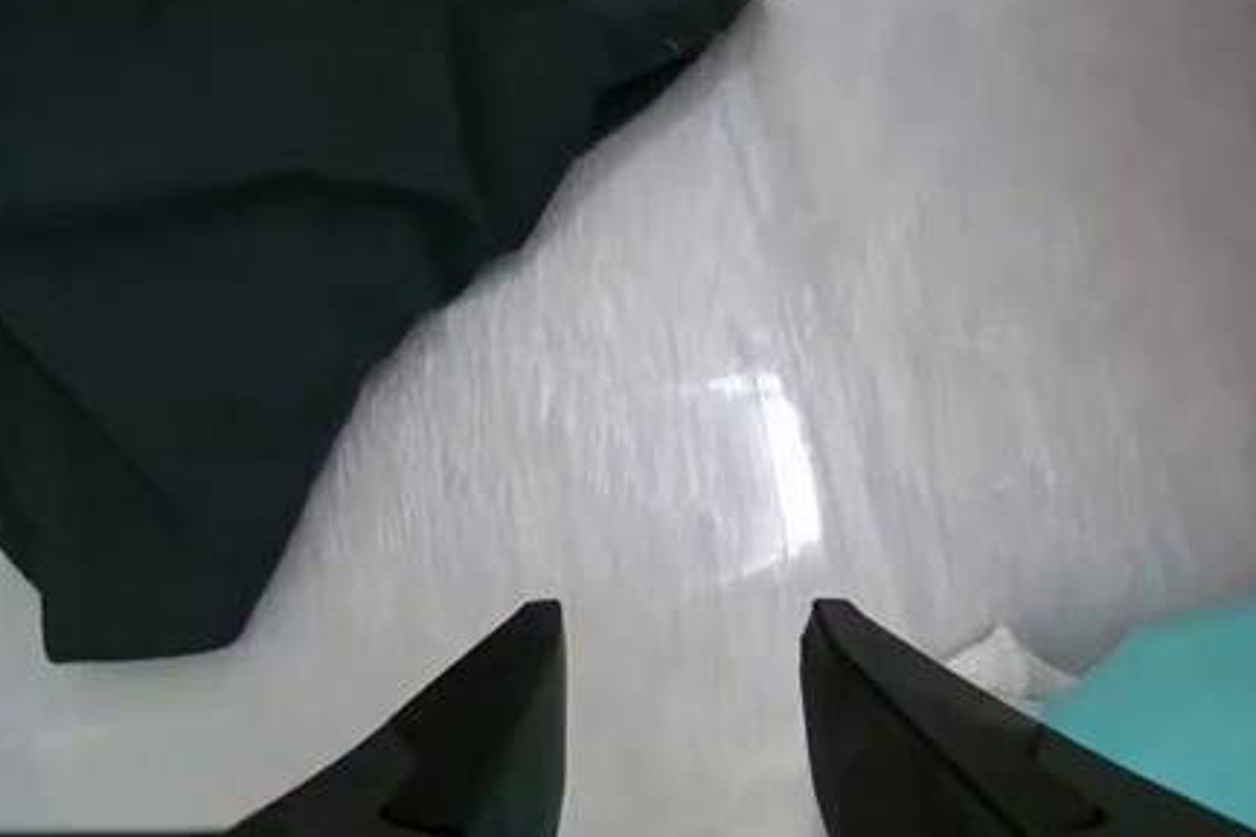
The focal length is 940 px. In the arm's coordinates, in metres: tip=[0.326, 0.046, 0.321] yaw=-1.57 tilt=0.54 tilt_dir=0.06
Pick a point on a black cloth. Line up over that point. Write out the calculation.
Black cloth: pixel (161, 172)
Going straight down, the gripper lands at: (636, 654)
Error right in the image ≈ -0.225 m
Error up in the image ≈ 0.222 m
Image right, in the arm's axes = (cos(yaw), sin(yaw)) = (cos(-1.57), sin(-1.57)) = (0.001, -1.000)
Image up, in the arm's axes = (-sin(yaw), cos(yaw)) = (1.000, 0.001)
Move = error right * image right + error up * image up = -0.225 * (0.001, -1.000) + 0.222 * (1.000, 0.001) = (0.222, 0.225) m
New position = tip + move = (0.326, 0.046) + (0.222, 0.225) = (0.548, 0.271) m
Distance to move = sqrt(0.222^2 + 0.225^2) = 0.316 m
Lined up before moving (within 0.02 m)? 0.316 >= 0.02, so no
